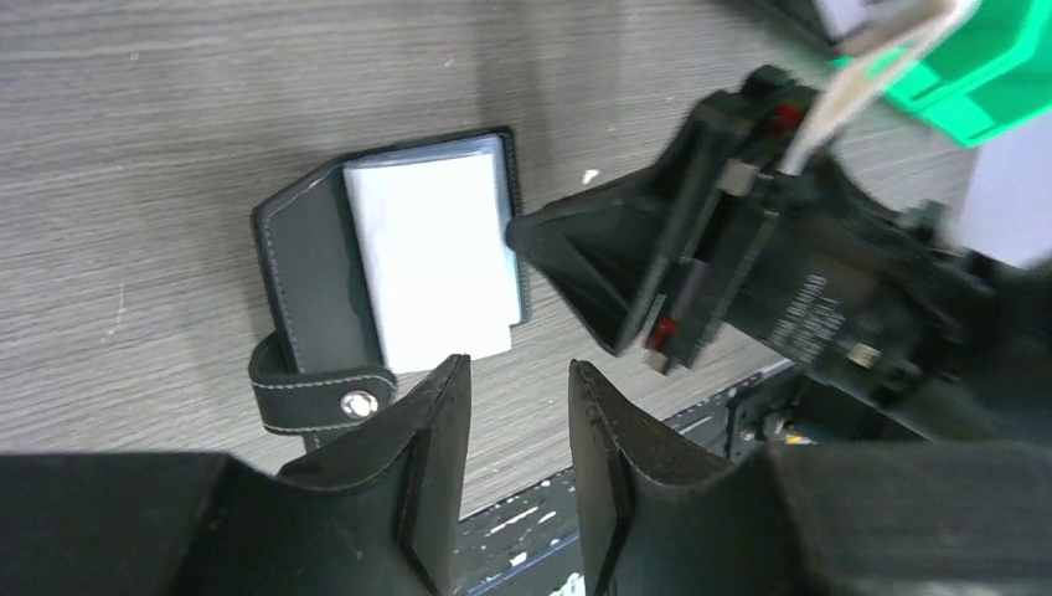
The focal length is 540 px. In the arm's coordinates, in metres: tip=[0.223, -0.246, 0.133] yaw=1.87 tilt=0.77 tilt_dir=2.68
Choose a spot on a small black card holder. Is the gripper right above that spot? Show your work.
Small black card holder: pixel (315, 359)
Where the gripper would land: (384, 274)
Error right in the image ≈ -0.030 m
Error up in the image ≈ -0.037 m
Image right, in the arm's axes = (cos(yaw), sin(yaw)) = (cos(1.87), sin(1.87)) = (-0.295, 0.956)
Image up, in the arm's axes = (-sin(yaw), cos(yaw)) = (-0.956, -0.295)
Move = error right × image right + error up × image up = -0.030 × (-0.295, 0.956) + (-0.037) × (-0.956, -0.295) = (0.044, -0.018) m
New position = tip + move = (0.223, -0.246) + (0.044, -0.018) = (0.267, -0.264) m
Distance to move = √(0.044² + (-0.018)²) = 0.048 m
Lined up (within 0.02 m)? 0.048 ≥ 0.02, so no
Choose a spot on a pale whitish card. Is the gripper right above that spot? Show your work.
Pale whitish card: pixel (422, 204)
Where the gripper would land: (384, 274)
Error right in the image ≈ 0.017 m
Error up in the image ≈ 0.030 m
Image right, in the arm's axes = (cos(yaw), sin(yaw)) = (cos(1.87), sin(1.87)) = (-0.295, 0.956)
Image up, in the arm's axes = (-sin(yaw), cos(yaw)) = (-0.956, -0.295)
Move = error right × image right + error up × image up = 0.017 × (-0.295, 0.956) + 0.030 × (-0.956, -0.295) = (-0.034, 0.007) m
New position = tip + move = (0.223, -0.246) + (-0.034, 0.007) = (0.189, -0.239) m
Distance to move = √((-0.034)² + 0.007²) = 0.035 m
Lined up (within 0.02 m)? 0.035 ≥ 0.02, so no
